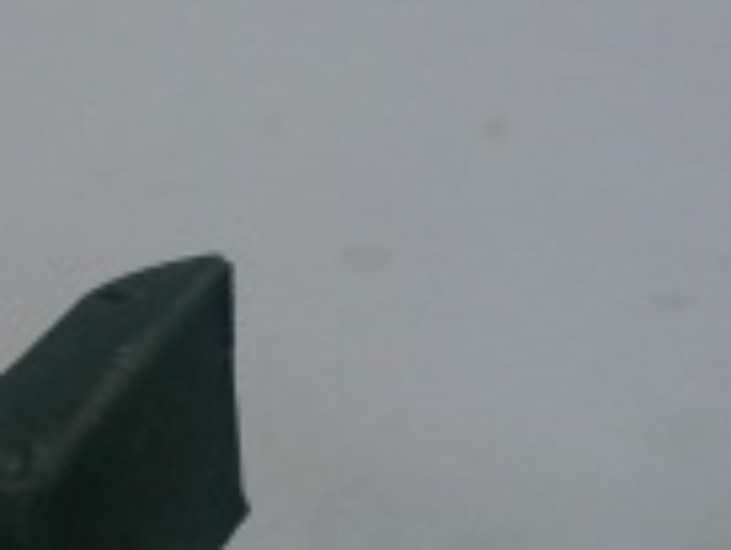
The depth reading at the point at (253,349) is 8.4 inches.
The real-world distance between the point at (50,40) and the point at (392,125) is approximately 3.6 inches.
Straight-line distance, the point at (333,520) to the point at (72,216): 3.6 inches.
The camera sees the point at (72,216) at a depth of 9.6 inches.
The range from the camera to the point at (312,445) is 7.8 inches.
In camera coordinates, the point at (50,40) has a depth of 11.2 inches.
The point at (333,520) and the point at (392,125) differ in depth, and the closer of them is the point at (333,520).
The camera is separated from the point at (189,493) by 3.5 inches.
